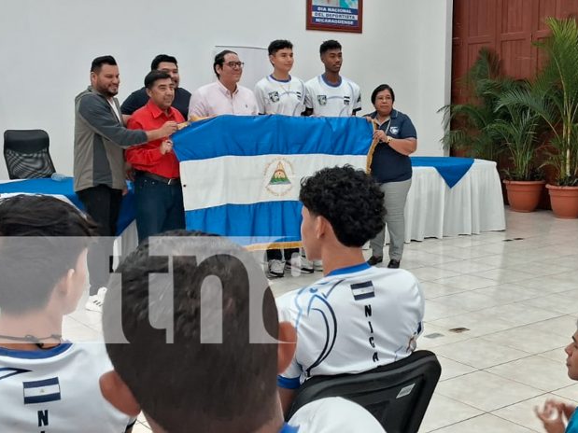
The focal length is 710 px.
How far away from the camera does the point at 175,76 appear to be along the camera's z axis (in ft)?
16.3

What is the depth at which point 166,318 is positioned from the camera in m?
0.64

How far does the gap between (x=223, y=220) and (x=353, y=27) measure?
5.01 meters

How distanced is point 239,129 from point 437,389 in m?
2.38

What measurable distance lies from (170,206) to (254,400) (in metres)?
3.99

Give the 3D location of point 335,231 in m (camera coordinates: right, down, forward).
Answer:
(0.12, 0.04, 1.85)

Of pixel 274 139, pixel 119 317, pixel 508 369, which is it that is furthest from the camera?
pixel 274 139

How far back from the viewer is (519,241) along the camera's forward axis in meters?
6.69

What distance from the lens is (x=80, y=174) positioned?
423 cm

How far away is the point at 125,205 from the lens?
15.6 ft

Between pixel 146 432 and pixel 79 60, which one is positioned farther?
pixel 79 60

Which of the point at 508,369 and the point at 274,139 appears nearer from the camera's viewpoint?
the point at 508,369

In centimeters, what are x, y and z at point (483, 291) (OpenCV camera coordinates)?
(133, 51, 484)

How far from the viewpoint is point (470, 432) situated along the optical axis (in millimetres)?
2689

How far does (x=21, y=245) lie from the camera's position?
1152mm

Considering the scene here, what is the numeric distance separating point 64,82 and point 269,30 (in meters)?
2.51

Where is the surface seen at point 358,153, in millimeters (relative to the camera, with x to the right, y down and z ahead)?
(512, -467, 5272)

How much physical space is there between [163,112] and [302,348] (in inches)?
125

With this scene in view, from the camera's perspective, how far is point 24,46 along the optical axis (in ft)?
22.1

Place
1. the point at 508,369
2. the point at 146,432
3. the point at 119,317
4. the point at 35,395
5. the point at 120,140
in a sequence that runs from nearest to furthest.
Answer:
the point at 119,317 < the point at 35,395 < the point at 146,432 < the point at 508,369 < the point at 120,140

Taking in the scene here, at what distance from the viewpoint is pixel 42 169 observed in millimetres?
5978

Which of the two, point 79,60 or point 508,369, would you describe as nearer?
point 508,369

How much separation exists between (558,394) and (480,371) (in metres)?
0.39
